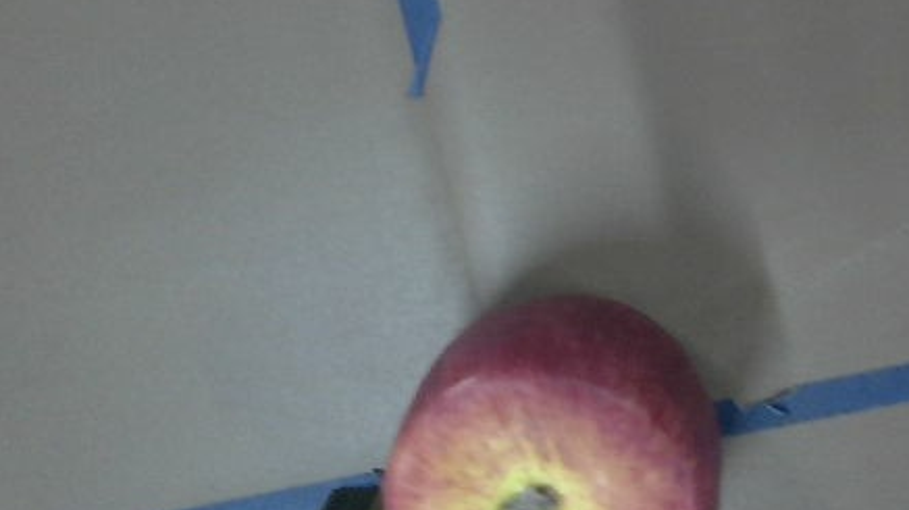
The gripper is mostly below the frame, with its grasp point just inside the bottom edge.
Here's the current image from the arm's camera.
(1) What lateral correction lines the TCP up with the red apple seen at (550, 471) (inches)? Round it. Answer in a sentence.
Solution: In the left-right direction, the red apple seen at (550, 471) is displaced from the claw by 1 inch left.
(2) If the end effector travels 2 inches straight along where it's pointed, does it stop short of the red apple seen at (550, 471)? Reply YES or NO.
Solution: NO
